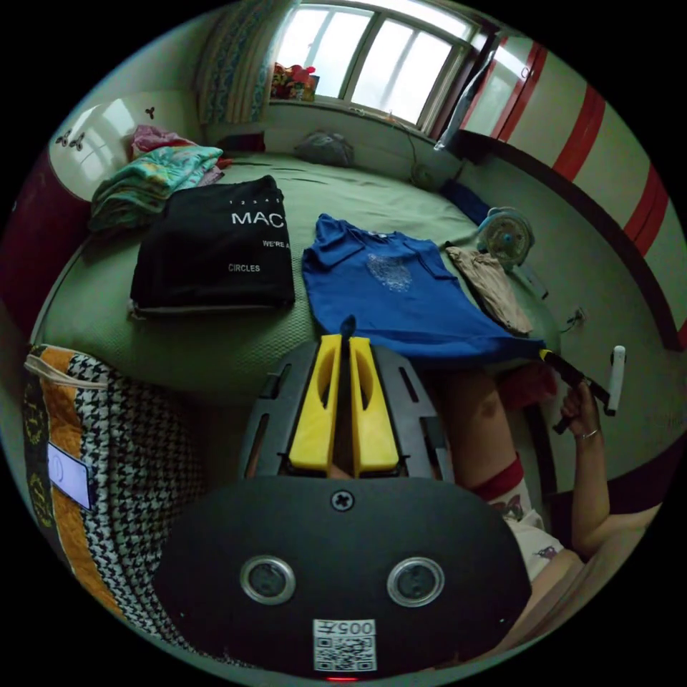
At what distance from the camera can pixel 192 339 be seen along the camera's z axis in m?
0.358

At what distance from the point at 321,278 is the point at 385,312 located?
7.58 inches

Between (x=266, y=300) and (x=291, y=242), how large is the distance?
0.261m

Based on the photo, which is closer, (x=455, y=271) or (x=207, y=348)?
(x=207, y=348)

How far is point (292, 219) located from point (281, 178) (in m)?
0.590

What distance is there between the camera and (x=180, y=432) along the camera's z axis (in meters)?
0.488

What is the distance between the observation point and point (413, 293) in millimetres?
599

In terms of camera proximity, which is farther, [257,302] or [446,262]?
[446,262]

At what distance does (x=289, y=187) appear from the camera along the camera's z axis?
0.808 metres

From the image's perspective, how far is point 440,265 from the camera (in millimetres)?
712

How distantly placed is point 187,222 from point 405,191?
1685 mm

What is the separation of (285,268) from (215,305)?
0.179 meters

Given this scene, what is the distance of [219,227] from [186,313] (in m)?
0.201

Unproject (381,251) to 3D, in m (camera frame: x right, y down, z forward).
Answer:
(0.130, -0.344, 0.656)

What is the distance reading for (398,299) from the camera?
56.3cm

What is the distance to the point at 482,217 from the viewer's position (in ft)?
4.554

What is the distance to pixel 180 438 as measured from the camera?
18.93 inches

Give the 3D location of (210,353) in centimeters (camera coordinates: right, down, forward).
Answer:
(-28.3, 0.9, 37.0)

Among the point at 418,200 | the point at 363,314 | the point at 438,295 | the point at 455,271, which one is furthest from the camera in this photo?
the point at 418,200

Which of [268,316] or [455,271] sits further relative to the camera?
[455,271]

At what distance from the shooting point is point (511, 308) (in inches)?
26.68

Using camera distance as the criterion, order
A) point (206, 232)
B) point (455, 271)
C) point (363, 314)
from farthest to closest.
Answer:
point (455, 271) → point (363, 314) → point (206, 232)

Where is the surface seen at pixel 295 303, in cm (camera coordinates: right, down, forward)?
(-11.8, -11.0, 46.8)
